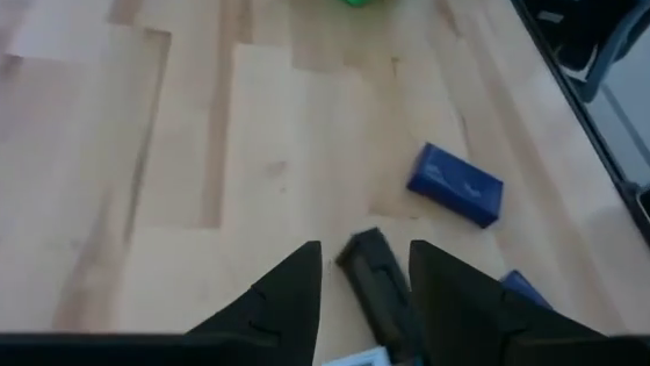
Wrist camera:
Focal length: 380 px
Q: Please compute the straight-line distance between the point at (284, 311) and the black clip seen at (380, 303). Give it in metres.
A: I get 0.129 m.
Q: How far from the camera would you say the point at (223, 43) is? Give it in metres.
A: Its depth is about 0.282 m.
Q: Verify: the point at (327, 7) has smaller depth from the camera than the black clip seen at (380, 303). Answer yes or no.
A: no
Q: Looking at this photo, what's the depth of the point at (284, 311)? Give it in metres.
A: I'd estimate 0.064 m.
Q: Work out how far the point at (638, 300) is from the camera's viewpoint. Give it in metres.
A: Somewhere near 0.249 m.
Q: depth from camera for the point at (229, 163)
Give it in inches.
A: 8.9 in, roughly.
